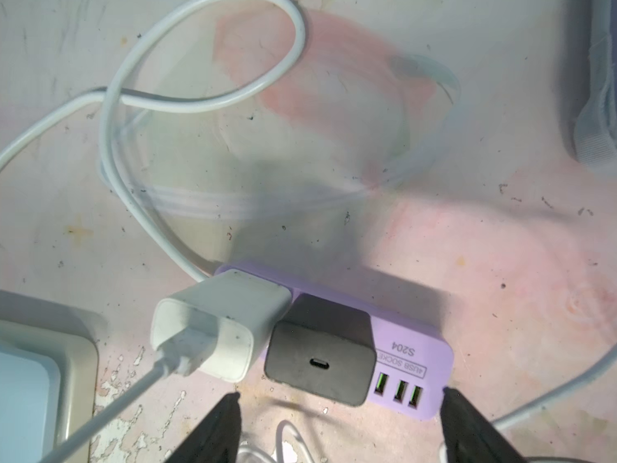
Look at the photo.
Would a coin placed midway between the purple power strip at [405, 365] and the white charger at [213, 330] be on the left of the white charger at [213, 330] in the photo?
1. yes
2. no
Answer: 2.
Putting the purple power strip at [405, 365] into the spot the white charger at [213, 330] currently occupies means moving it which way in the image, right or left?
1. left
2. right
Answer: 1.
